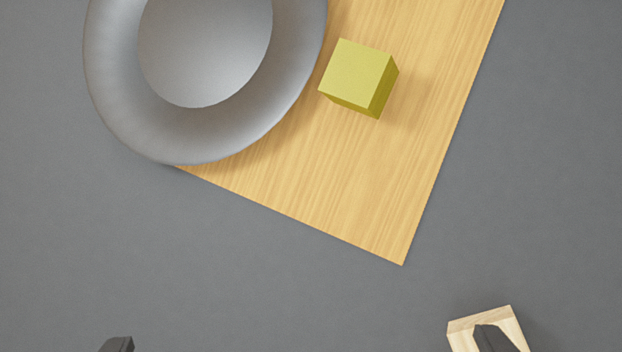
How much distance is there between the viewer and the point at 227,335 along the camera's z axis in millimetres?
299

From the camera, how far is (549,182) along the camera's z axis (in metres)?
0.237

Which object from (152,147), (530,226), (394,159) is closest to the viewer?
(530,226)

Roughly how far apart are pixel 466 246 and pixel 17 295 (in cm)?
37.5

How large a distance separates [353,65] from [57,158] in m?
0.277

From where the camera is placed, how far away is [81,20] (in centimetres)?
36.9

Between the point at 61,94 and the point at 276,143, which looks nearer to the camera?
the point at 276,143

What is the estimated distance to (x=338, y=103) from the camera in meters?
0.273

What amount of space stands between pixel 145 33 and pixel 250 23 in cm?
9.4

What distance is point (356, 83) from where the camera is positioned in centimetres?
24.4

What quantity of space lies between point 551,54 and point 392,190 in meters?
0.119

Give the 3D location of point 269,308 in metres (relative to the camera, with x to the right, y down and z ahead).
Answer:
(-0.028, 0.090, 0.289)

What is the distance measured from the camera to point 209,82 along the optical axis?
1.026 ft

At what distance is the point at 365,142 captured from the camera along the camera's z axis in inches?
10.76

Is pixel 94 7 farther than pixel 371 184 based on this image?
Yes

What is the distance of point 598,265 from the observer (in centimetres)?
22.7

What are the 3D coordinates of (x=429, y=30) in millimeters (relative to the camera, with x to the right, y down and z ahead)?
(74, -91, 265)

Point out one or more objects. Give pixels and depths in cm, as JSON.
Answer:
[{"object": "plate", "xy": [197, 71], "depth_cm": 31.7}, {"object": "cube", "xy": [359, 78], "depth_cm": 24.3}]
